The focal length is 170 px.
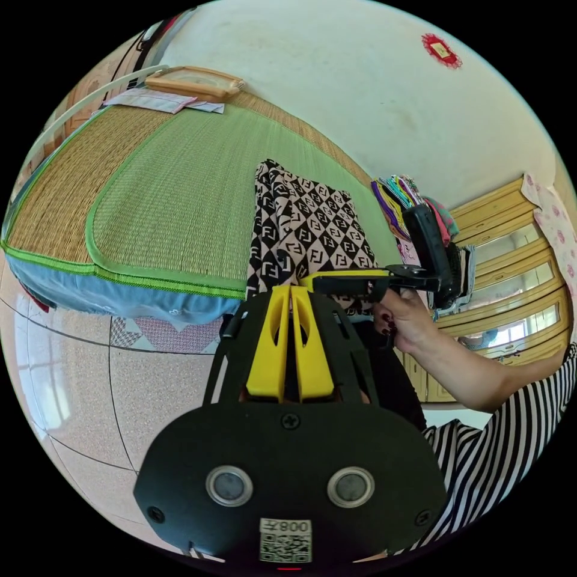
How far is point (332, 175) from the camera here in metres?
0.799

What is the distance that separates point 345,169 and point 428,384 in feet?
8.195

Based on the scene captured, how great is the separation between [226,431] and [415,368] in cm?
246.3

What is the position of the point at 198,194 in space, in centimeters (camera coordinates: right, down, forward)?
(-22.9, -24.7, 33.9)

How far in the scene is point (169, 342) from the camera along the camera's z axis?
825 millimetres

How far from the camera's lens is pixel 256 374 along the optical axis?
6.7 centimetres

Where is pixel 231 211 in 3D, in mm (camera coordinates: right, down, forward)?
(-148, -209, 382)

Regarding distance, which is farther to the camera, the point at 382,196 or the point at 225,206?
the point at 382,196

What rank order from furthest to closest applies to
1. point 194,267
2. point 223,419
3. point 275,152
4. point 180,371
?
1. point 180,371
2. point 275,152
3. point 194,267
4. point 223,419

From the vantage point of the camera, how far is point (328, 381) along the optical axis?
6.4 cm

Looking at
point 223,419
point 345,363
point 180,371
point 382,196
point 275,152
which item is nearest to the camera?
point 223,419

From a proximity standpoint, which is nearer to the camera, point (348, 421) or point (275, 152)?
point (348, 421)

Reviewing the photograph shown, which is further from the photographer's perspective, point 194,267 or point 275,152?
point 275,152

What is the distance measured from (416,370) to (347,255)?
86.47 inches

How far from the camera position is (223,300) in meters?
0.341

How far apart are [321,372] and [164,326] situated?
108.6 cm

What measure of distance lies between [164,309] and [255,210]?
0.335 metres

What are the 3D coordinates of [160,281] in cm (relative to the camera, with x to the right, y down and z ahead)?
(-24.2, -2.4, 25.9)

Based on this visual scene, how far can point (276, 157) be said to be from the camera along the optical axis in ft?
1.837

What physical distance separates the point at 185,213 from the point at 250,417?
0.411 metres

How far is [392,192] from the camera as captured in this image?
1056 mm

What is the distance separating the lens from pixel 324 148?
0.873m

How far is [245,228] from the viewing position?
392 mm
